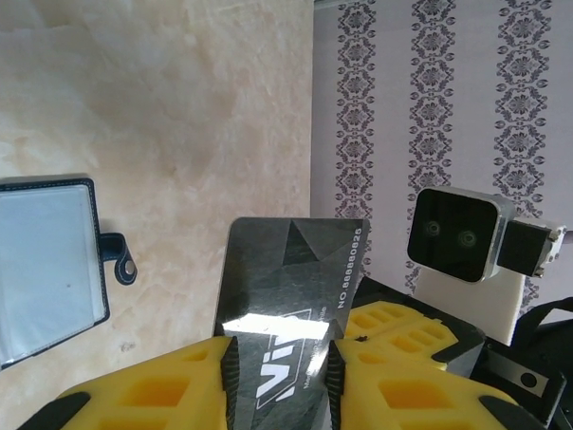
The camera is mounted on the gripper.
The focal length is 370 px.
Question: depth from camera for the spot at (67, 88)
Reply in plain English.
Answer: Its depth is about 24.2cm.

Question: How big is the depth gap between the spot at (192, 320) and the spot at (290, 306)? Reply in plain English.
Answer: Around 26.6cm, I think.

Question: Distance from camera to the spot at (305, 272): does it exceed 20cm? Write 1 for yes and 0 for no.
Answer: 0

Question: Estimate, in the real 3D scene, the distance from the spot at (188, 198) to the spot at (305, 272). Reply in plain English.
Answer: It's about 27.8cm.

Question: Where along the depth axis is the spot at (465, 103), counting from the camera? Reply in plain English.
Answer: About 62.7cm.

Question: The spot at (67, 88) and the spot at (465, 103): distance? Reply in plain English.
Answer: roughly 59.5cm

